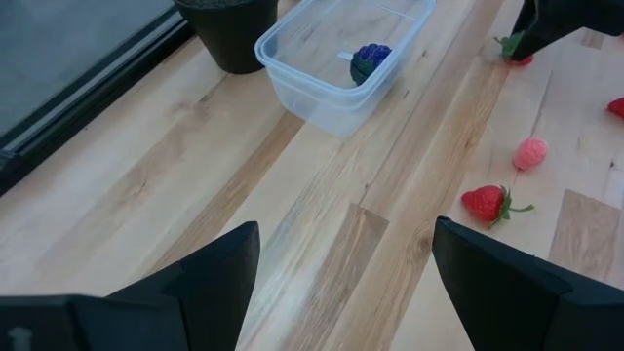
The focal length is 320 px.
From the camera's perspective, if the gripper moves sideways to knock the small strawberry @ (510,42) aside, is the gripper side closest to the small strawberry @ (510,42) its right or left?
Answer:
right
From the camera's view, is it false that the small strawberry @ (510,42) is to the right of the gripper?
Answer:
no
